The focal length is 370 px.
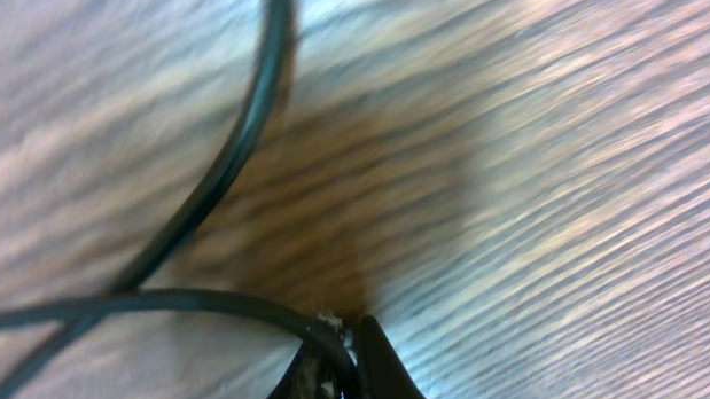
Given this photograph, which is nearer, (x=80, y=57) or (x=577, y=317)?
(x=80, y=57)

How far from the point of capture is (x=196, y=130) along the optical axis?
0.084 meters

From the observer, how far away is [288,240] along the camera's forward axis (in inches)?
3.62

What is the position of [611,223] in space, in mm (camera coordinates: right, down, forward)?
(68, 6, 98)

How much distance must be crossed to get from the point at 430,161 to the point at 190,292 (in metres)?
0.068

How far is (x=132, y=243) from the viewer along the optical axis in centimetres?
8.9

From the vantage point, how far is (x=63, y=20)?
0.077 m

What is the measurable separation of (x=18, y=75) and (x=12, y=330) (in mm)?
62

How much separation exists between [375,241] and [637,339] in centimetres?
8.4

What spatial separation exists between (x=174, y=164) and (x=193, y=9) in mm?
34

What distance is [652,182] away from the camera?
3.80 inches

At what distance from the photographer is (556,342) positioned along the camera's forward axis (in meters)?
0.106

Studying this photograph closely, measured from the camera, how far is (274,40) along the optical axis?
0.266 ft

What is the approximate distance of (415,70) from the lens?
0.278 ft

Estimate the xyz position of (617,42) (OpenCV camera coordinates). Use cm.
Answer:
(6.2, -3.7, 8.7)

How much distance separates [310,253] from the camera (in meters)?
0.093

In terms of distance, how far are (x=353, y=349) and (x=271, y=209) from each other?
4.0cm

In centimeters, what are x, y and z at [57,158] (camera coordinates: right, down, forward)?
(-6.7, -0.9, 8.3)

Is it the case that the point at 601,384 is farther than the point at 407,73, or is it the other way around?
the point at 601,384

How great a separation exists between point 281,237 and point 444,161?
44 millimetres

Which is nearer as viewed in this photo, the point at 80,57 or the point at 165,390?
the point at 80,57
